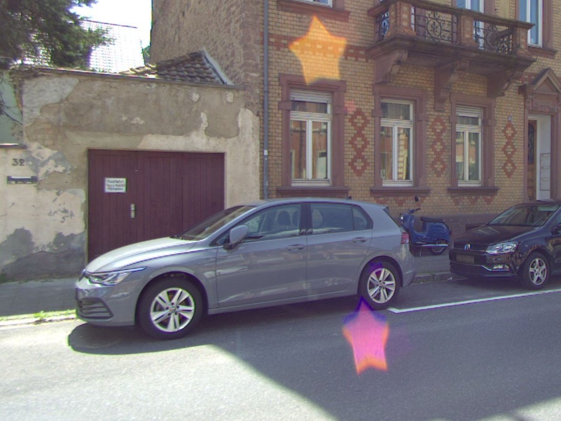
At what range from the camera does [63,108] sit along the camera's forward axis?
8850 millimetres

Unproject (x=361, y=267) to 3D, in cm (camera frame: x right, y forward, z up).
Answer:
(106, 644, -71)

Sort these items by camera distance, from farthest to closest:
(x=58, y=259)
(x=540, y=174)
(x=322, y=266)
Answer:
(x=540, y=174) → (x=58, y=259) → (x=322, y=266)

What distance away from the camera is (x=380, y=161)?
1297 centimetres

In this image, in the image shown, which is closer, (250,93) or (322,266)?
(322,266)

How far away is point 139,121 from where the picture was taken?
9.24 meters

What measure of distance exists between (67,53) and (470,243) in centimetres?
1754

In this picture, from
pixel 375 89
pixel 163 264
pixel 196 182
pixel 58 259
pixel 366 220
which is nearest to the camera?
pixel 163 264

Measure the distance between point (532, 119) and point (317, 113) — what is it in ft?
23.1

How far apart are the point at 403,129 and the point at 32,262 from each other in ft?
26.4

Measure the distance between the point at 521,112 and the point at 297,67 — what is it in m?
6.44

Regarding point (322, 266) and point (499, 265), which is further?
point (499, 265)

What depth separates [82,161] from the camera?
29.9 ft

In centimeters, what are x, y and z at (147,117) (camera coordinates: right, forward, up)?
(-232, 927, 161)

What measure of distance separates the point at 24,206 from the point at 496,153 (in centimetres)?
1023

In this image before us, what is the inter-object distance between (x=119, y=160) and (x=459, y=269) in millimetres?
6194

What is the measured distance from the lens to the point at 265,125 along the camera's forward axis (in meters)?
9.99

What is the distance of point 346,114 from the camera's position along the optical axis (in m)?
10.6

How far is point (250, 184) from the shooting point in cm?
995

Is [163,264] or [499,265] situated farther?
[499,265]

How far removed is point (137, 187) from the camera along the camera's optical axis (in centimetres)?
946

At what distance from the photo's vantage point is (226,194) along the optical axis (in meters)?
9.81

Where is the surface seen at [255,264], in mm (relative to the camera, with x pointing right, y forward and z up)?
(-261, 5819, -592)
